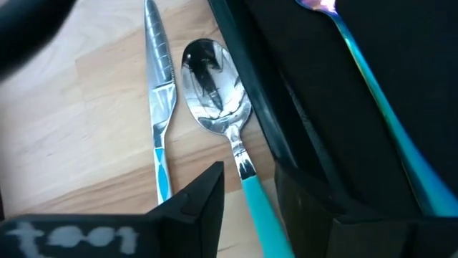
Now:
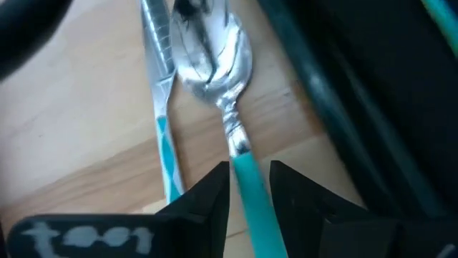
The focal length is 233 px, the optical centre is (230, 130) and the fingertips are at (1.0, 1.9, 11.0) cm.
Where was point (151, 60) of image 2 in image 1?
[153, 98]
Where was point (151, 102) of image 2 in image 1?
[150, 134]
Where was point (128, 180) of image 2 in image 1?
[126, 199]
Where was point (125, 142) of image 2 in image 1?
[126, 166]
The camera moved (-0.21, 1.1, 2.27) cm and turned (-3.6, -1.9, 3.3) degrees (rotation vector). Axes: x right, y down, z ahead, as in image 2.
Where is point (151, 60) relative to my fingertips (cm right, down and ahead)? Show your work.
Same point in image 1: (153, 98)
Lens distortion: small
With the camera's turn undone = (153, 98) rotated by (3.6, 1.9, -3.3) degrees = (159, 88)
Parallax in y = 88 − 60 = 28 px
Pixels from centre = 88 − 130 = -42 px
Depth = (focal length × move down − pixels from centre × move ahead) ÷ parallax = (233 × 1.1 − (-42) × 2.27) ÷ 28 = (256.3 − (-95.34)) ÷ 28 = 351.64 ÷ 28 = 12.6 cm
Right of the camera = (x − centre x) × depth ÷ focal length = (151 − 230) × 12.6 ÷ 233 = -4.3 cm
Down from the camera = (y − centre y) × depth ÷ focal length = (60 − 130) × 12.6 ÷ 233 = -3.8 cm
From the fingertips = (right, down, depth) − fingertips = (-4.3, -3.8, 12.6) − (1.0, 1.9, 11.0) = (-5.3, -5.7, 1.6) cm
Between the fingers? no
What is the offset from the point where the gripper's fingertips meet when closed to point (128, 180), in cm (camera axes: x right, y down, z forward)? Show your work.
Same point in image 1: (126, 199)
Lens distortion: small
With the camera's turn undone = (126, 199) rotated by (3.6, 1.9, -3.3) degrees = (140, 188)
Parallax in x = 140 − 128 = 12 px
Pixels from centre = 140 − 230 = -90 px
Depth = (focal length × move right − pixels from centre × move ahead) ÷ parallax = (233 × (-0.21) − (-90) × 2.27) ÷ 12 = (-48.93 − (-204.3)) ÷ 12 = 155.37 ÷ 12 = 12.9 cm
Right of the camera = (x − centre x) × depth ÷ focal length = (128 − 230) × 12.9 ÷ 233 = -5.6 cm
Down from the camera = (y − centre y) × depth ÷ focal length = (180 − 130) × 12.9 ÷ 233 = 2.8 cm
From the fingertips = (right, down, depth) − fingertips = (-5.6, 2.8, 12.9) − (1.0, 1.9, 11.0) = (-6.6, 0.9, 1.9) cm
Between the fingers? no
